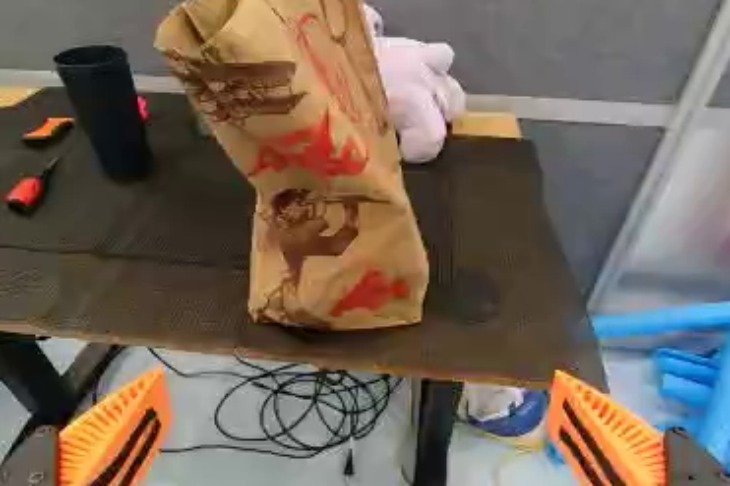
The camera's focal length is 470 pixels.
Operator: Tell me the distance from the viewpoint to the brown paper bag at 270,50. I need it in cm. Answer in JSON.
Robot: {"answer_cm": 27.3}
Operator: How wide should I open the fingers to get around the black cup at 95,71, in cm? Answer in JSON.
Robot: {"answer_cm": 7.6}
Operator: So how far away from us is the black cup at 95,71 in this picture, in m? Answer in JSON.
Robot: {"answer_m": 0.594}
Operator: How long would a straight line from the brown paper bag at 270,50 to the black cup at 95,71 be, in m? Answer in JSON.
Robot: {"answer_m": 0.450}
